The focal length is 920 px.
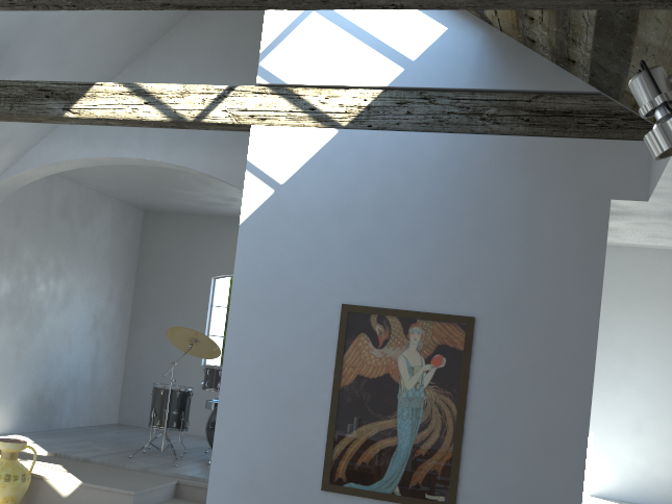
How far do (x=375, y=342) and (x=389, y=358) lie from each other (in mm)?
119

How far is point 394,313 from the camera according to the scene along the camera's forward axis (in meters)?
5.14

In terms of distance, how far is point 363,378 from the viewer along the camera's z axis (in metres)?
5.14

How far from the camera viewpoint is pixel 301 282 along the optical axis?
530 cm

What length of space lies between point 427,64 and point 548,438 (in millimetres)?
2156

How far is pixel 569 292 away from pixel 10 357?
22.2 feet

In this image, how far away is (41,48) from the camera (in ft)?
20.7

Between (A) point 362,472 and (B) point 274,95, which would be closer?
(A) point 362,472

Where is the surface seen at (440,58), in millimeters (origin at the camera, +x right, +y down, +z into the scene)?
(578, -1080, 5286)

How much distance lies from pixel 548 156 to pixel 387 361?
1.40m

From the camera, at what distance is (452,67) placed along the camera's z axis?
526 centimetres

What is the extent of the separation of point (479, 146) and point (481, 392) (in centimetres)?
134

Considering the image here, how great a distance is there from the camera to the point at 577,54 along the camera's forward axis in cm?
476

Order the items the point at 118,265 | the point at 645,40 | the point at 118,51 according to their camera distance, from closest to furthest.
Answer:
1. the point at 645,40
2. the point at 118,51
3. the point at 118,265

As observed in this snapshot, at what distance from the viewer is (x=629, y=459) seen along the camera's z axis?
1083 centimetres

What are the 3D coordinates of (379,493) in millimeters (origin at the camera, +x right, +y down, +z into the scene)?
(238, 1316, 5028)

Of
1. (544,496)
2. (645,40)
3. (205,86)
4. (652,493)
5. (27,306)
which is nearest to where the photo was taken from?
(645,40)

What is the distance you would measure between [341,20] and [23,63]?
236 cm

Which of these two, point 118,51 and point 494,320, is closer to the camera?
point 494,320

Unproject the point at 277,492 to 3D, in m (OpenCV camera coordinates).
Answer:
(-0.33, 1.36, 5.17)

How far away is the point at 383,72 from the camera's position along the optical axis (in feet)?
17.6

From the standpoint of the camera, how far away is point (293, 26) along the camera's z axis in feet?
18.1

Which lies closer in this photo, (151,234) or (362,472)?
(362,472)
